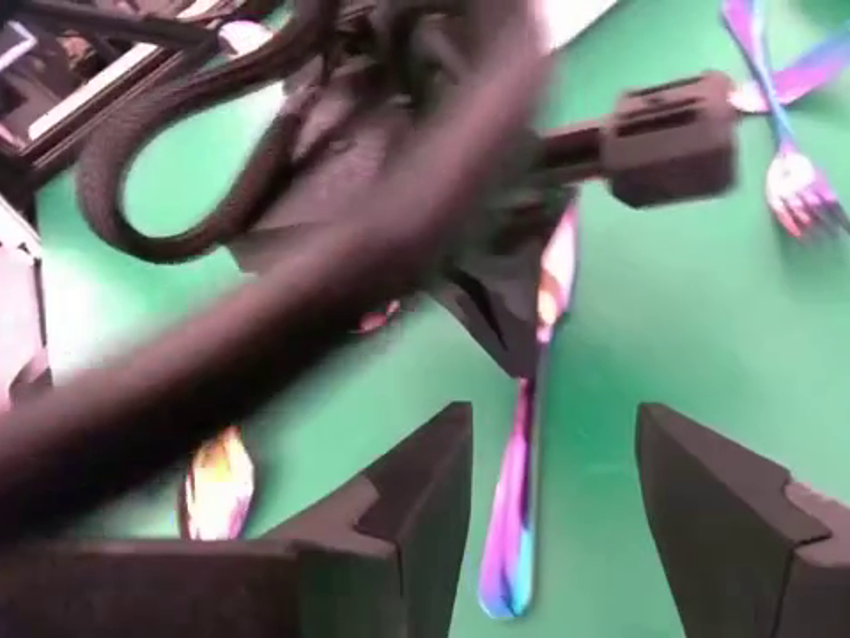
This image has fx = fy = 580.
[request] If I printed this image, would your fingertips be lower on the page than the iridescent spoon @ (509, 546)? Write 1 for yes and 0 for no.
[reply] 0.
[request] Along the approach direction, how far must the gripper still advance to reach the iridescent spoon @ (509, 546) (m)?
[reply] 0.078 meters.
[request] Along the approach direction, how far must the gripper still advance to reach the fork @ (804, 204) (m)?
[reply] 0.149 meters.
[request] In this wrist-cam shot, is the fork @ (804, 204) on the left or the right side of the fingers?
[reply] Right.
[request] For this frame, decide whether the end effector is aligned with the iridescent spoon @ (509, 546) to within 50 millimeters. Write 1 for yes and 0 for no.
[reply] 0
